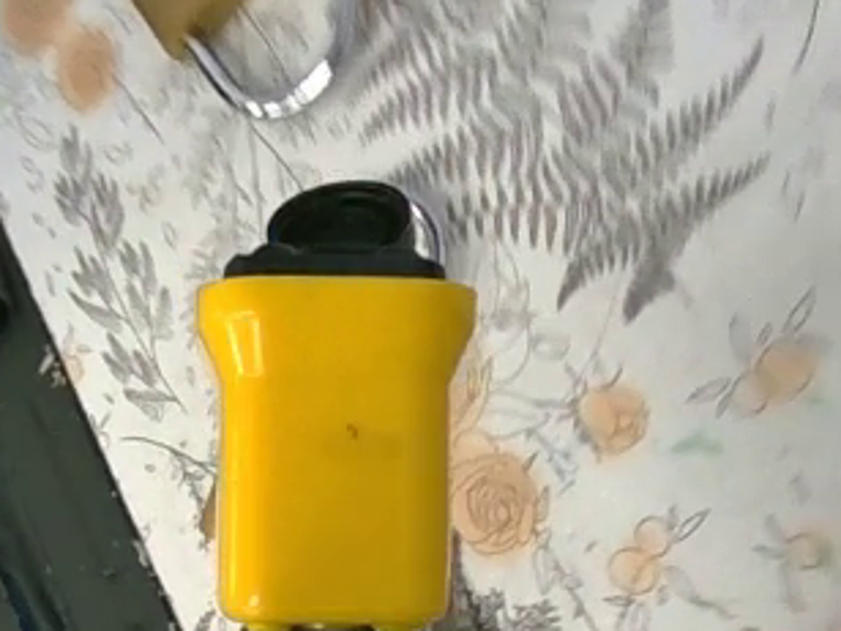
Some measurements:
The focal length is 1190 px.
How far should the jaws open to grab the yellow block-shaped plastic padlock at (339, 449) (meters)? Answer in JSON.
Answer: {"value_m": 0.022}
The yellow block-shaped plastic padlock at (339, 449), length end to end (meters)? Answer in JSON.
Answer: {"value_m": 0.033}
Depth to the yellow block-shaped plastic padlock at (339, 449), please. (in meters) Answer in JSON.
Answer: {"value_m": 0.112}
